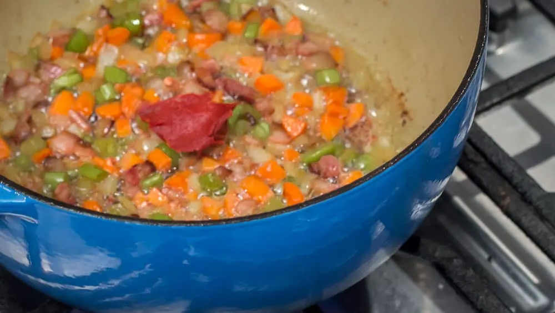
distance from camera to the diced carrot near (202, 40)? Looks like 50 cm.
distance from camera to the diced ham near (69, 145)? Looks like 46 cm.
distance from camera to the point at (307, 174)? Looks like 45 cm.
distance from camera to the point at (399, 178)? Looks like 35 cm.
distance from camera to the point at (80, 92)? Looks like 48 cm.
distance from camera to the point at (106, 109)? Looks like 47 cm.
